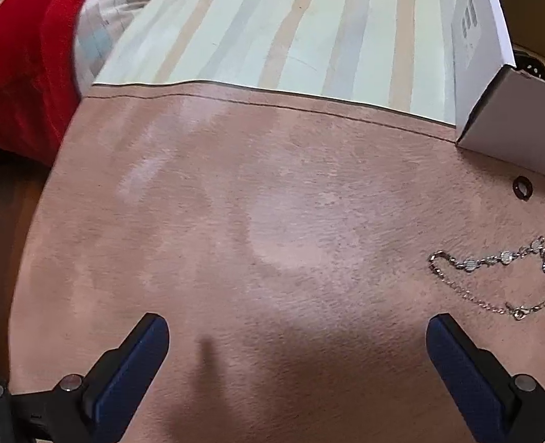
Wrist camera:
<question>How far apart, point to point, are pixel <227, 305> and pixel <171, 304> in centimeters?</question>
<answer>About 3.1 cm apart.</answer>
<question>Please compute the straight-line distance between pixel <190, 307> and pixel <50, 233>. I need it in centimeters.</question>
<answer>I get 12.2 cm.</answer>
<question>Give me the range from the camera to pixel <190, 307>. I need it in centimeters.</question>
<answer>About 15.1 cm.</answer>
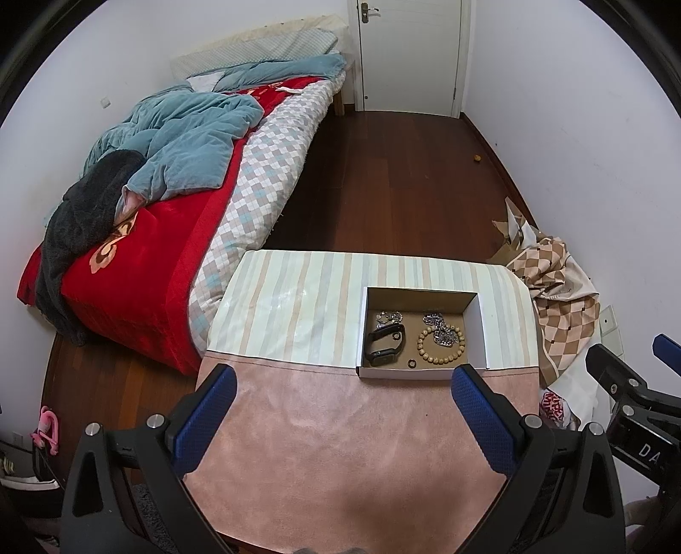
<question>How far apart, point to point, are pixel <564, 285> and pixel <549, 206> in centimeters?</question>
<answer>About 48.1 cm apart.</answer>
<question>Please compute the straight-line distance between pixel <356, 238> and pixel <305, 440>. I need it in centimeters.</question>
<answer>I get 89.5 cm.</answer>
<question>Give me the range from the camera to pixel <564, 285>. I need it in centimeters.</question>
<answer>About 63.2 cm.</answer>
